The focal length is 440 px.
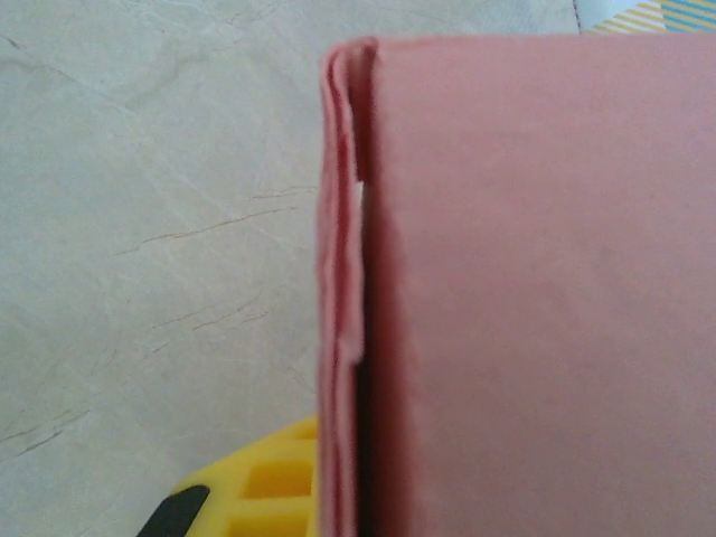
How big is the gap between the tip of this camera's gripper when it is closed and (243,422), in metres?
0.074

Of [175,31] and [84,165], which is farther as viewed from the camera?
[175,31]

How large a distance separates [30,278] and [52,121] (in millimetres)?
46

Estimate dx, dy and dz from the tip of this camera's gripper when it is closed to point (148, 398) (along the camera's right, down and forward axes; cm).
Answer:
(-6.3, 0.4, 4.0)

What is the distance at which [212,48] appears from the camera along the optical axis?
167mm

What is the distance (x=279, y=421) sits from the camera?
163 millimetres

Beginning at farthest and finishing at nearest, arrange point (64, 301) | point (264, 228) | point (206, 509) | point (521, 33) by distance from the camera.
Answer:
point (521, 33)
point (264, 228)
point (64, 301)
point (206, 509)

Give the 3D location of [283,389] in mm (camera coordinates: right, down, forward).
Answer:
(-26, 46, 167)

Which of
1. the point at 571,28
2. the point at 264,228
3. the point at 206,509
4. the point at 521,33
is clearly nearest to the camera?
the point at 206,509

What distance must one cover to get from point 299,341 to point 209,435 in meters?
0.048

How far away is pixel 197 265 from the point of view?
15.0 cm

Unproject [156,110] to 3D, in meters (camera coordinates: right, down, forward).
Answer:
(-0.067, -0.054, 0.149)

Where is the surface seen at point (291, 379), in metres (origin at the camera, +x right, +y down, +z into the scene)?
(-0.023, 0.042, 0.170)

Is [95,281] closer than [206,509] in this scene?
No

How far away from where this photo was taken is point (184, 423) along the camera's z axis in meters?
0.139

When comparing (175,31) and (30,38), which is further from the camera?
(175,31)

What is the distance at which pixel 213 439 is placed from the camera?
145mm

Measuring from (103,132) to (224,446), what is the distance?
109mm

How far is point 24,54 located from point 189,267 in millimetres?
76

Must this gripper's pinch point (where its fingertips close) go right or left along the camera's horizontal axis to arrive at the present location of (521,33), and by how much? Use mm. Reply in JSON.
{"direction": "right", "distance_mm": 155}

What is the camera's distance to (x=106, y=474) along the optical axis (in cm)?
12.2

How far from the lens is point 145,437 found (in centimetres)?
13.1

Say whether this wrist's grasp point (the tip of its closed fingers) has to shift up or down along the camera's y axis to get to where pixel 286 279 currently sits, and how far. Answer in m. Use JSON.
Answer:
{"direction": "up", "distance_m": 0.032}

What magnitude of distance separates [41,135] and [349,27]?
161 millimetres

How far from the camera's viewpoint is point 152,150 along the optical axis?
14.6cm

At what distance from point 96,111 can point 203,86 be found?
4.1cm

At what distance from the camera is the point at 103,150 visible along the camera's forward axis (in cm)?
13.5
